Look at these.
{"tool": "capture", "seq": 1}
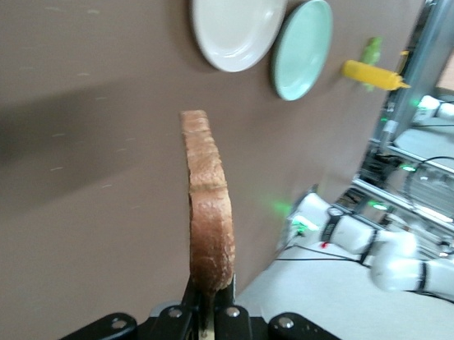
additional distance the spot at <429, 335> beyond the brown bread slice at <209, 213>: 86.6 cm
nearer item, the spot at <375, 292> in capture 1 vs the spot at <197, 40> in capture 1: the spot at <197, 40> in capture 1
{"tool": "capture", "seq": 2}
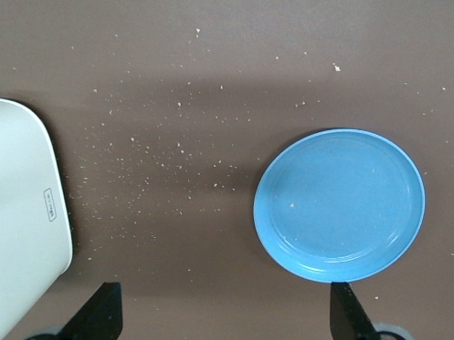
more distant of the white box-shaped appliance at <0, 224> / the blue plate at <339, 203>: the blue plate
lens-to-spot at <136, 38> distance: 37.9 cm
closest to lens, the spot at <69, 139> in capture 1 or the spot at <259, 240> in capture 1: the spot at <69, 139> in capture 1
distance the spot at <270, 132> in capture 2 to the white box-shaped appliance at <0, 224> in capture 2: 27.9 cm
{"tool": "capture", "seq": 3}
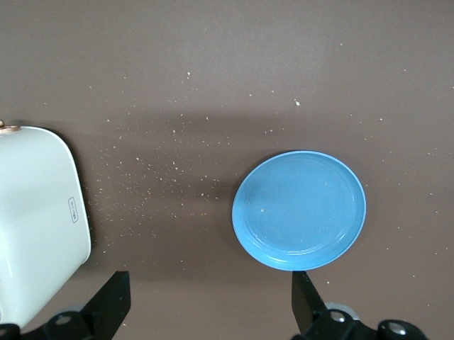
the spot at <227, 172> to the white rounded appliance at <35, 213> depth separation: 9.8 cm
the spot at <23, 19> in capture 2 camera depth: 38.1 cm
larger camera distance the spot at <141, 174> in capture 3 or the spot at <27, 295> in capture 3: the spot at <141, 174> in capture 3
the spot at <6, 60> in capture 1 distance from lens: 28.5 cm
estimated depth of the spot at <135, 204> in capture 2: 44.7 cm
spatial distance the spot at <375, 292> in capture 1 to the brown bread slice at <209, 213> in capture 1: 118.7 cm
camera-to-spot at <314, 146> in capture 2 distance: 39.3 cm
